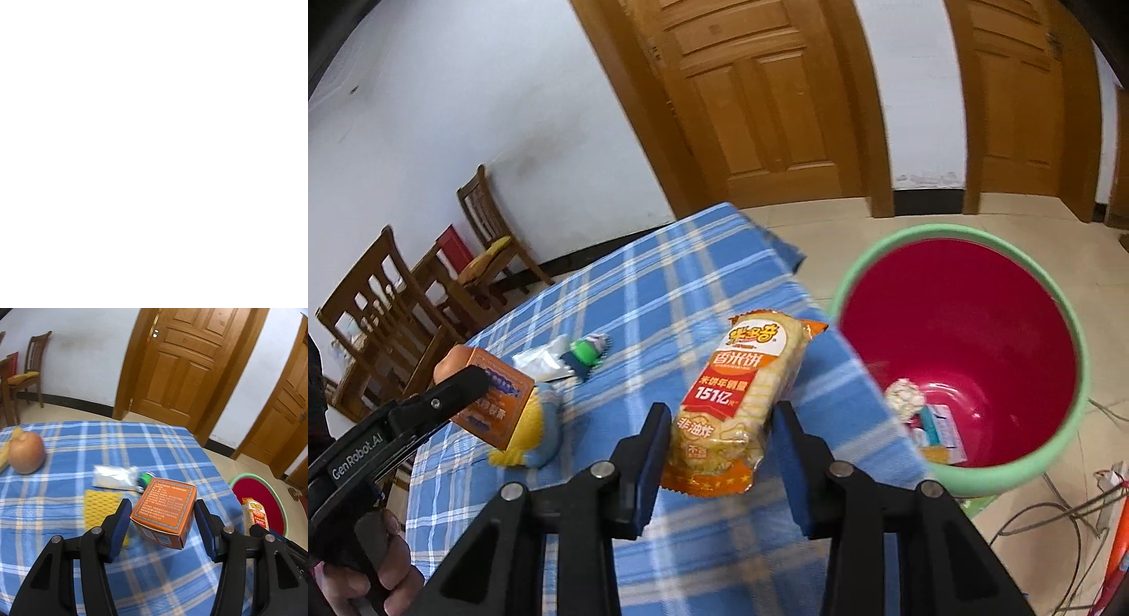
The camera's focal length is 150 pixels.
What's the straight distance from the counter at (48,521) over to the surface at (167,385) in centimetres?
It's about 147.9cm.

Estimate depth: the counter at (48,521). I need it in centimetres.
14.7cm or so.

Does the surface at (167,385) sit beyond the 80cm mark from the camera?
Yep.

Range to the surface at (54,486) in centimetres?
About 18.8cm.

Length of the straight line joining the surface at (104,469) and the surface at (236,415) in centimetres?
I get 134.2cm.

